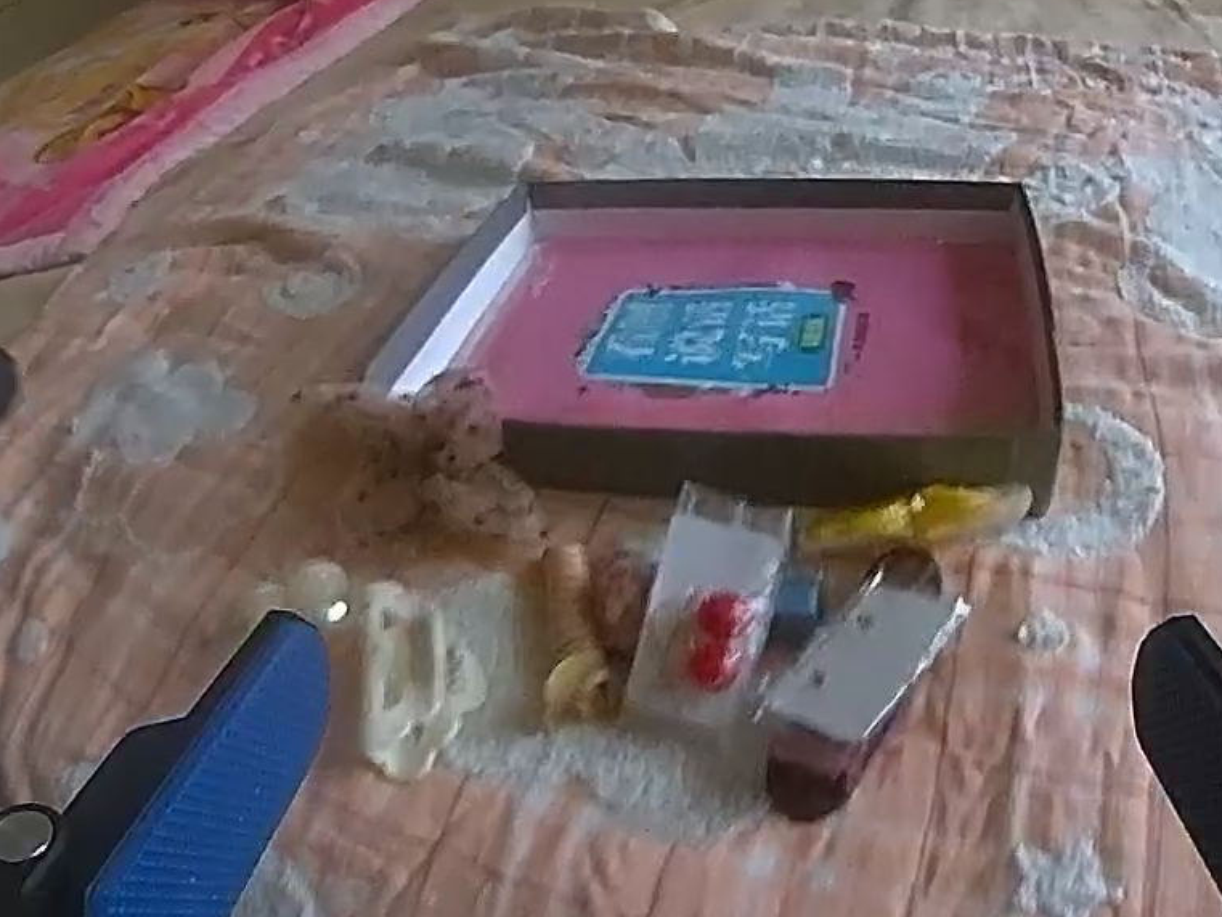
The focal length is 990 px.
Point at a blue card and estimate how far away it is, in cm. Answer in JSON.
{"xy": [763, 338], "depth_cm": 49.3}
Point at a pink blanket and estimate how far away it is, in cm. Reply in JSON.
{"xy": [32, 179], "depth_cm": 82.1}
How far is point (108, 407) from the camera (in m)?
0.497
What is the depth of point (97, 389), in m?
0.515
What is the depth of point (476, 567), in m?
0.386
